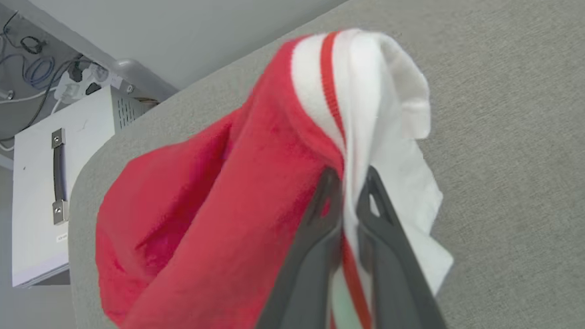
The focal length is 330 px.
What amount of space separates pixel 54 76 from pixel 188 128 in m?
0.972

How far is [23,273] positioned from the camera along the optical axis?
631 millimetres

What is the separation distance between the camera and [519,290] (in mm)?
204

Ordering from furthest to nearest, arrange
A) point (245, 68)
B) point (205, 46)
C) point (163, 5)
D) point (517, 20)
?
point (205, 46)
point (163, 5)
point (245, 68)
point (517, 20)

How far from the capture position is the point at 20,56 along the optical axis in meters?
1.179

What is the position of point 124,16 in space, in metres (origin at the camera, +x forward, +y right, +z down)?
(0.518, -0.254, -0.226)

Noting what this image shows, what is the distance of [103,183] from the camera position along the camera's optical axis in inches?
15.05

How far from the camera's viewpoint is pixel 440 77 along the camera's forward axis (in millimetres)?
265

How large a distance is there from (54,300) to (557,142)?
1.061m

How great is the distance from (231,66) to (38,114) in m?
0.963

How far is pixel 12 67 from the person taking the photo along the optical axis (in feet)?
3.848

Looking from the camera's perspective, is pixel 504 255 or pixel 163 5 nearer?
pixel 504 255

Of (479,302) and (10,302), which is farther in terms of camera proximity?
(10,302)

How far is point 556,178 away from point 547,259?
0.195 feet

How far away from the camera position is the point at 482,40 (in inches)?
10.35

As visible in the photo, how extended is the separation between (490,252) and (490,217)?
1.00 inches

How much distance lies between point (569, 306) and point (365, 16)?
30.6 cm

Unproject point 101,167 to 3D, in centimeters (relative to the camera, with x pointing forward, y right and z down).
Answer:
(39.8, -21.6, 0.3)

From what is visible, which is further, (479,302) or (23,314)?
(23,314)

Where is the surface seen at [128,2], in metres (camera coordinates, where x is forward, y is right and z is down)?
(0.496, -0.240, -0.238)

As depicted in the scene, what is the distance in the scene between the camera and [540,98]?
23.0 cm

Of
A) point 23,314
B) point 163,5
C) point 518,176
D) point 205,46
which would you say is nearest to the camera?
point 518,176

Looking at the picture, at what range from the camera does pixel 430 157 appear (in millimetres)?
248
